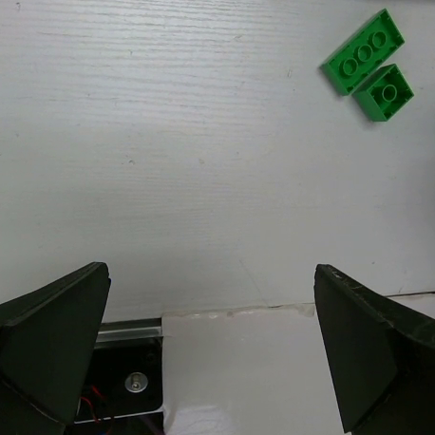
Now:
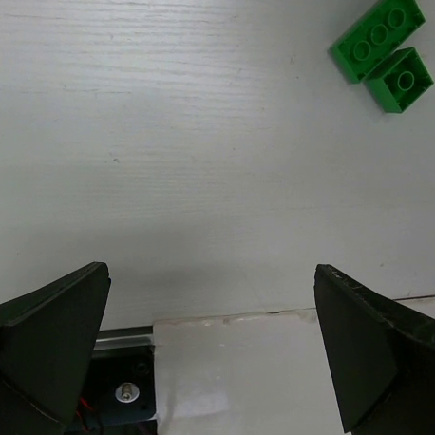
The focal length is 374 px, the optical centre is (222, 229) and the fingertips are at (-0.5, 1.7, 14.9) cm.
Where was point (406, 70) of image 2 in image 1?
[389, 84]
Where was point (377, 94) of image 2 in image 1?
[365, 105]
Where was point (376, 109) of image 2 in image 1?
[364, 118]
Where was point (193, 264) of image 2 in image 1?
[199, 260]
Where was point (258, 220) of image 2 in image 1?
[260, 219]
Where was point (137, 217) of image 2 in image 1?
[147, 214]
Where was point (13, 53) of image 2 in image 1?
[44, 66]
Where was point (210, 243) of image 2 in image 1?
[215, 240]
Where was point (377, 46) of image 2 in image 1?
[363, 62]
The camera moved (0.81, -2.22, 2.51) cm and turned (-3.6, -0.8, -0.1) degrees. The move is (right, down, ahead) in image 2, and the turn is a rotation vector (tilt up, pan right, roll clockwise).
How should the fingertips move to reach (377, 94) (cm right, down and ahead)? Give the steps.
Same point in image 1: (365, 105)
Lens distortion: small
Without the rotation = (365, 105) rotated by (3.6, 0.8, 0.1) degrees = (375, 78)
Parallax in y = 78 - 94 = -16 px
Pixels from centre = 78 - 229 = -151 px
Depth = (focal length × move down - pixels from centre × move ahead) / parallax = (374 × (-2.22) - (-151) × 2.51) / (-16) = (-830.28 - (-379.01)) / (-16) = -451.27 / (-16) = 28.2 cm
Right of the camera ≈ 11.8 cm
Down from the camera ≈ -10.3 cm
From the fingertips = (right, down, depth) - fingertips = (11.8, -10.3, 28.2) - (-0.5, 1.7, 14.9) = (12.3, -12.0, 13.3) cm
If I closed now, would that point be between the fingertips? no
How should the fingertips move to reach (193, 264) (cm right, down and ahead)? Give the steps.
Same point in image 1: (199, 260)
Lens distortion: small
Without the rotation = (199, 260) rotated by (3.6, 0.8, 0.1) degrees = (204, 236)
Parallax in y = 236 - 264 = -28 px
Pixels from centre = 236 - 229 = 7 px
Depth = (focal length × move down - pixels from centre × move ahead) / parallax = (374 × (-2.22) - 7 × 2.51) / (-28) = (-830.28 - 17.57) / (-28) = -847.85 / (-28) = 30.3 cm
Right of the camera = (x - centre x) × depth / focal length = (193 - 222) × 30.3 / 374 = -2.3 cm
Down from the camera = (y - centre y) × depth / focal length = (264 - 229) × 30.3 / 374 = 2.8 cm
From the fingertips = (right, down, depth) - fingertips = (-2.3, 2.8, 30.3) - (-0.5, 1.7, 14.9) = (-1.8, 1.1, 15.4) cm
If I closed now, would that point be between the fingertips? no
